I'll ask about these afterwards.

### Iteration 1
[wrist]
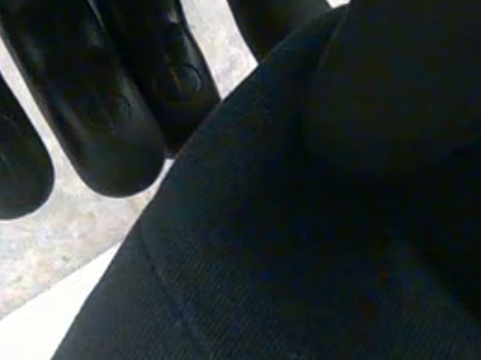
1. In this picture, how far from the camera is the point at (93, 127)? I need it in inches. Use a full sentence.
The camera is separated from the point at (93, 127) by 5.0 inches.
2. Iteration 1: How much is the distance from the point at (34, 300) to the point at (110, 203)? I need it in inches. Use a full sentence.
Measured point to point, the point at (34, 300) and the point at (110, 203) are 4.3 inches apart.

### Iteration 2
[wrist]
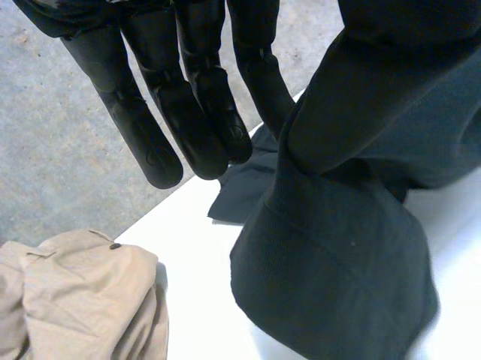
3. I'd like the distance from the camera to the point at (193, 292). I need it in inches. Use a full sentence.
The depth at the point at (193, 292) is 14.0 inches.
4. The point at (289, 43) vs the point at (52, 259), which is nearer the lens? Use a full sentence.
Comparing the point at (289, 43) and the point at (52, 259), the smaller distance from the camera belongs to the point at (52, 259).
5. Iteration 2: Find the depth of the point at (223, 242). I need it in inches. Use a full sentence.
The point at (223, 242) lies at roughly 15.9 inches from the camera.
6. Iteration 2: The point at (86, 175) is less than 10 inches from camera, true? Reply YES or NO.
NO.
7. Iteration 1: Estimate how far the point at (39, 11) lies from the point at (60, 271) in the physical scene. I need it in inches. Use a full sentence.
The point at (60, 271) and the point at (39, 11) are 21.6 inches apart.
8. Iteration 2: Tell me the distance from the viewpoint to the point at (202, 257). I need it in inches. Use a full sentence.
The range from the camera to the point at (202, 257) is 15.9 inches.
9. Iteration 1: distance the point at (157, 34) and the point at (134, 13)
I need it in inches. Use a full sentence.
The point at (157, 34) and the point at (134, 13) are 0.2 inches apart.
